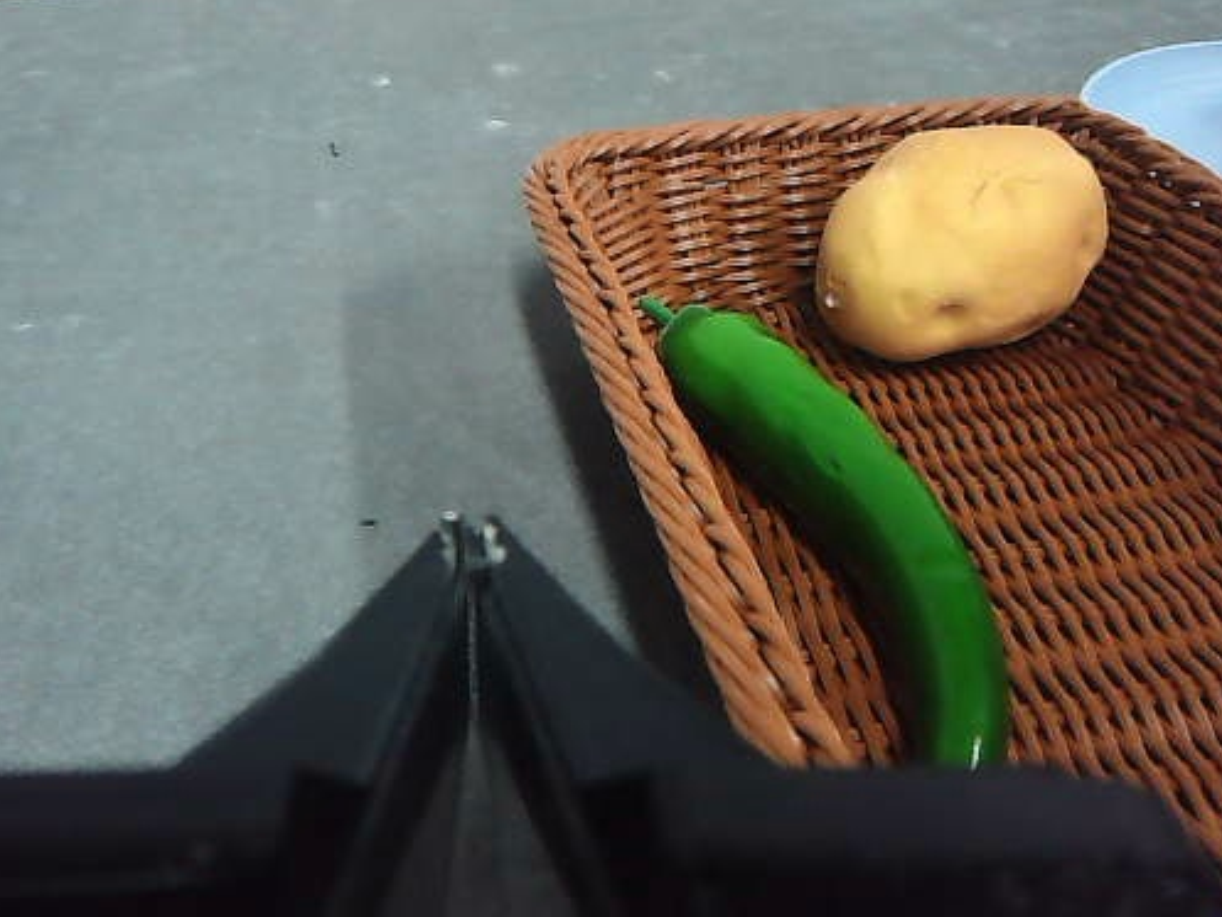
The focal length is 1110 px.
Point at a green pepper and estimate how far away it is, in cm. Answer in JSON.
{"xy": [788, 426], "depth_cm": 27.1}
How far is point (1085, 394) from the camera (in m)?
0.320
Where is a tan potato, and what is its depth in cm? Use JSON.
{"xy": [969, 234], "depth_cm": 29.9}
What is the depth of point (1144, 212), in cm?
33.4
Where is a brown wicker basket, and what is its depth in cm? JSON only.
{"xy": [1078, 448], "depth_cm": 30.1}
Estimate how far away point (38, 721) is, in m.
0.254
